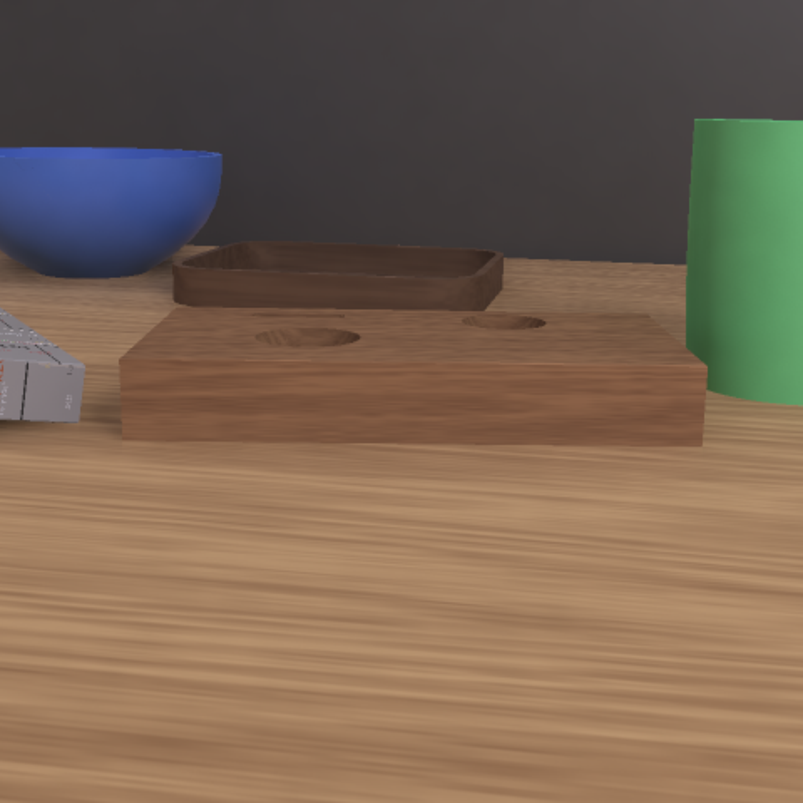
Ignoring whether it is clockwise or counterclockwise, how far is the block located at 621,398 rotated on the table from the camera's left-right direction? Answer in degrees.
0 degrees
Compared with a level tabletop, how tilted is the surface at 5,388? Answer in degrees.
90 degrees
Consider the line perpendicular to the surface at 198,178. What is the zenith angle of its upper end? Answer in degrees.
85 degrees
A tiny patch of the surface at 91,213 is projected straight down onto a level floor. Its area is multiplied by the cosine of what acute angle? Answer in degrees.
69 degrees
